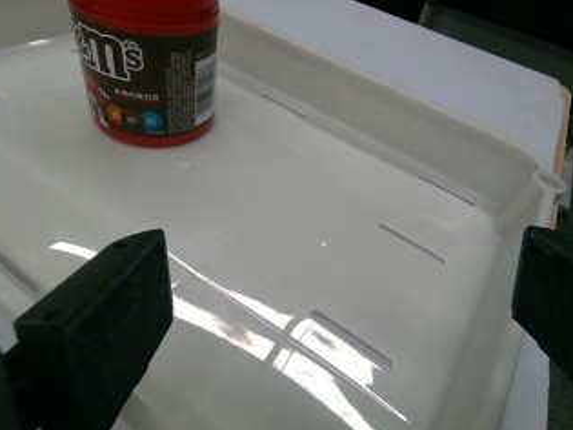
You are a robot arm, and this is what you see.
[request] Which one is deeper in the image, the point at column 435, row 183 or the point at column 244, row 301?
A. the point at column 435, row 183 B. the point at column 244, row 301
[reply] A. the point at column 435, row 183
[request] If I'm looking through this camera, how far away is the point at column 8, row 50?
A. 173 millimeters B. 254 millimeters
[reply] B. 254 millimeters
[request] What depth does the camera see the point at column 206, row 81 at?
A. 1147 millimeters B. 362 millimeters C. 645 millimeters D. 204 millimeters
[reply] D. 204 millimeters
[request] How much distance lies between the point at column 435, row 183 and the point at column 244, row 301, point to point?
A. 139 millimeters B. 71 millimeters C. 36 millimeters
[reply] A. 139 millimeters
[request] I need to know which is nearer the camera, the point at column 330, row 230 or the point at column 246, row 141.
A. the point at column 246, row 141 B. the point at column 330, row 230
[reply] B. the point at column 330, row 230
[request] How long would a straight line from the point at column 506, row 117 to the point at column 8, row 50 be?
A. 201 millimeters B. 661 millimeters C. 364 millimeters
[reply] C. 364 millimeters
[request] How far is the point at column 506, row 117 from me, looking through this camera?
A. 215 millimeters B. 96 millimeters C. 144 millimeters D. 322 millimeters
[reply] D. 322 millimeters
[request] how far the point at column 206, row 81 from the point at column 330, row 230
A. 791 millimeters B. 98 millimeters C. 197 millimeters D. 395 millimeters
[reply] B. 98 millimeters
